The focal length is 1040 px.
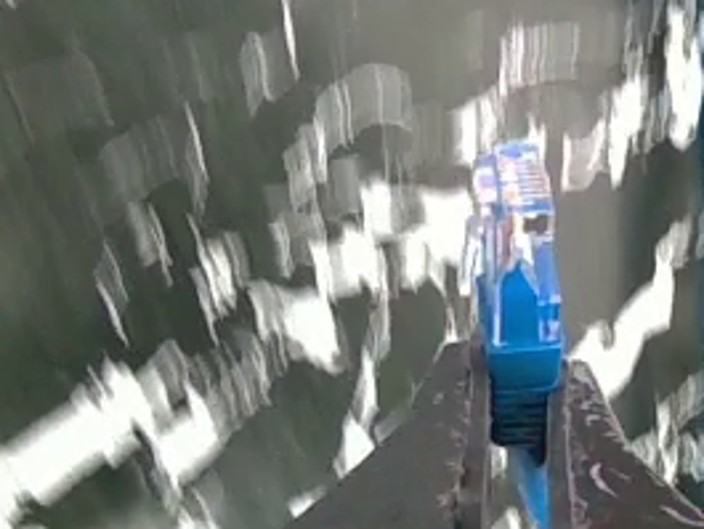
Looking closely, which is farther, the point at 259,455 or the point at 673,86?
the point at 673,86

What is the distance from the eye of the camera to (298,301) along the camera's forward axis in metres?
0.26

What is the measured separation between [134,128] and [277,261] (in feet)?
0.15

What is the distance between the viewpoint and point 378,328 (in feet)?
0.88

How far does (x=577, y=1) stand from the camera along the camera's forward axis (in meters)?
0.30

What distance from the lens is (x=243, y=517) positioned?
0.833 ft

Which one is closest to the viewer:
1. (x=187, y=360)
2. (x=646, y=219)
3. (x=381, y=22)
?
(x=187, y=360)

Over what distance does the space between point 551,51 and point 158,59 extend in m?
0.11

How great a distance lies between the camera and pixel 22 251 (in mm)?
239

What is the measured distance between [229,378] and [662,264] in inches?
5.31

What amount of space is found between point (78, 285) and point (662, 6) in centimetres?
18.9

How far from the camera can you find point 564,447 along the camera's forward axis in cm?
10.6

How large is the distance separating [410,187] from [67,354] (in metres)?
0.09

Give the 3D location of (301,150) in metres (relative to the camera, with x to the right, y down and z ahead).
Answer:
(-0.012, -0.028, 0.264)

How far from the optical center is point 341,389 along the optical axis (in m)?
0.27

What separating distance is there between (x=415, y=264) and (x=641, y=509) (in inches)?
7.35

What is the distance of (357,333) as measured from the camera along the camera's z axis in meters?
0.27

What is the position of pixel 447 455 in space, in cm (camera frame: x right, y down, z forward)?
(1.0, 1.9, 10.4)

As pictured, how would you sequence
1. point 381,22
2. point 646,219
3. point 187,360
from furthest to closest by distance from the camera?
point 646,219 → point 381,22 → point 187,360

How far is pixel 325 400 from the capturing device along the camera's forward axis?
0.863 feet

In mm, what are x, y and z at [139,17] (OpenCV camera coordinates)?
(-48, -57, 251)

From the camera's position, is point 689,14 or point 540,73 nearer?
point 540,73
